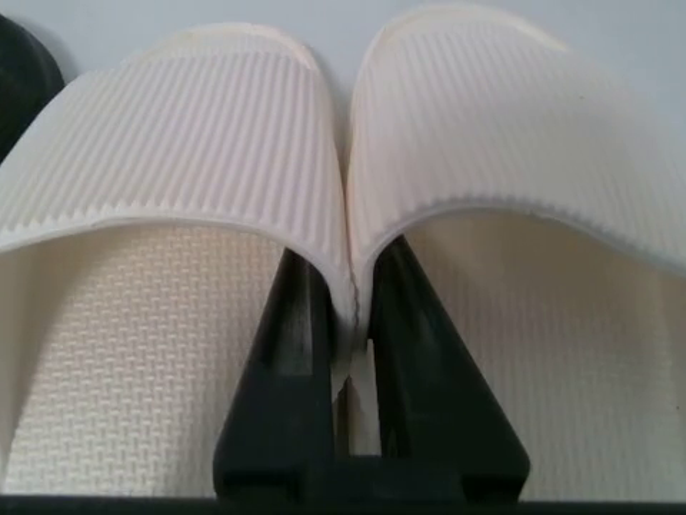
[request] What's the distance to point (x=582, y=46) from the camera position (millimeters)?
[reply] approx. 197 millimeters
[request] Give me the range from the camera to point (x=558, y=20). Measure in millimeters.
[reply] approx. 189 millimeters
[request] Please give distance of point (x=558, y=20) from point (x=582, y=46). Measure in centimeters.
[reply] approx. 1.7 centimeters
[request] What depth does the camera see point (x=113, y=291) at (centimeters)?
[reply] approx. 14.0 centimeters
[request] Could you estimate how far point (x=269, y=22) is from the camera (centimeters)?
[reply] approx. 17.8 centimeters
